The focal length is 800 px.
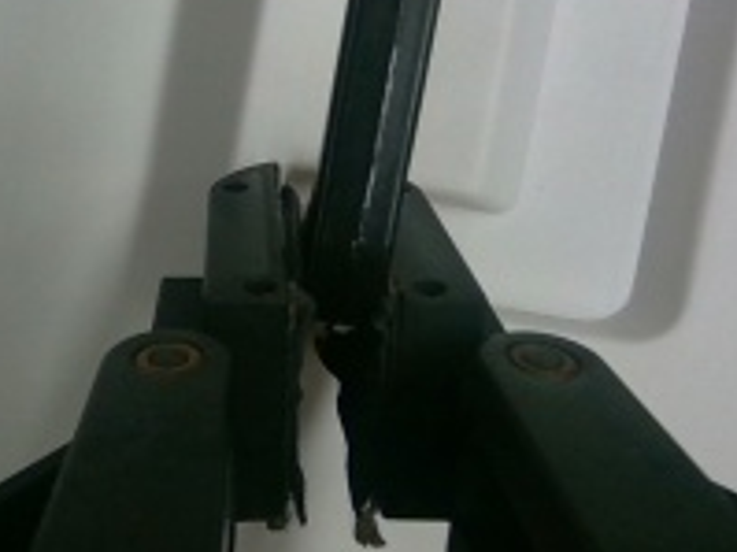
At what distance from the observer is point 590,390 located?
74mm

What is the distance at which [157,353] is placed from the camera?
74 millimetres

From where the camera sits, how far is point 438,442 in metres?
0.08

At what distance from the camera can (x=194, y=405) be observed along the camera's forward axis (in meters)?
0.07

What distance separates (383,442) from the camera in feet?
0.27

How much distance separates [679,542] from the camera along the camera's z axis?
0.191 feet

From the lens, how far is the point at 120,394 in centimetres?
6.8

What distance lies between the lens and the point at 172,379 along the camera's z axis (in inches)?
2.77

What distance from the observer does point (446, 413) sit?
0.08 meters
